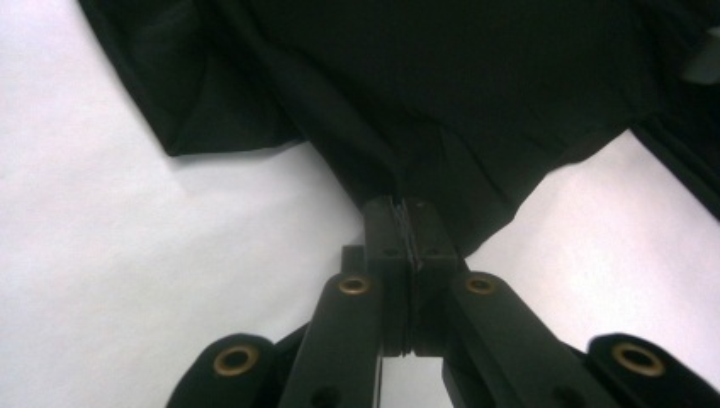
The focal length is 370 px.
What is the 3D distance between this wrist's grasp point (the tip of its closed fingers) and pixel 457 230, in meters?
0.022

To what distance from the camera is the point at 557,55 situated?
0.593 ft

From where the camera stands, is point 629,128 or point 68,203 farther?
point 629,128

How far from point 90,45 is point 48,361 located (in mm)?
90

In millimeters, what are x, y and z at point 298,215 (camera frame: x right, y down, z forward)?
(-20, 3, 119)

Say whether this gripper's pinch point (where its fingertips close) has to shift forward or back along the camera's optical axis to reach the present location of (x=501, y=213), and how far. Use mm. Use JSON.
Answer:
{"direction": "forward", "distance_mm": 22}

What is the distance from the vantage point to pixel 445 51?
15.2 centimetres

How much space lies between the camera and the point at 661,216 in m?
0.181

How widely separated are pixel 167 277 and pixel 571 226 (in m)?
0.156

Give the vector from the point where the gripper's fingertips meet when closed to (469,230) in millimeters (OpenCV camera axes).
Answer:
(26, 1, 7)

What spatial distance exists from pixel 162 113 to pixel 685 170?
245mm

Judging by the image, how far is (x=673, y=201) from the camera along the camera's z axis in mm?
187

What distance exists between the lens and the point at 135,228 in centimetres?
10.2

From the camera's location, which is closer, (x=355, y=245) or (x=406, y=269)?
(x=406, y=269)

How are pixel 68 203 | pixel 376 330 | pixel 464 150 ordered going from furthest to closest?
pixel 464 150 > pixel 68 203 > pixel 376 330

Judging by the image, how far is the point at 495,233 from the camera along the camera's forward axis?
0.454 feet

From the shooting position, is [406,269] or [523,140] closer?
[406,269]

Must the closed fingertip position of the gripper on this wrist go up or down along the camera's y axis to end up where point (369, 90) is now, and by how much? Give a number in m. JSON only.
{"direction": "up", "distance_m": 0.044}

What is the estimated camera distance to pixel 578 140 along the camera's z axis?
0.177 meters

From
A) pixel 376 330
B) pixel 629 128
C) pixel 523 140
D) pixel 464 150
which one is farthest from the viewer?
pixel 629 128

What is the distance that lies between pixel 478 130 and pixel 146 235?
4.81 inches

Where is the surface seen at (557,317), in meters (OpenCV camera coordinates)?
(0.077, 0.044, 0.142)

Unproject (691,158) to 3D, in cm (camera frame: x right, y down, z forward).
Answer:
(17.8, -2.4, 19.6)

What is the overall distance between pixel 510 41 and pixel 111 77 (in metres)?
0.162

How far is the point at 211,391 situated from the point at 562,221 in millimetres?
154

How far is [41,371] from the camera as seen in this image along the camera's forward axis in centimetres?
8.7

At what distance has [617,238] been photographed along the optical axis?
0.167 metres
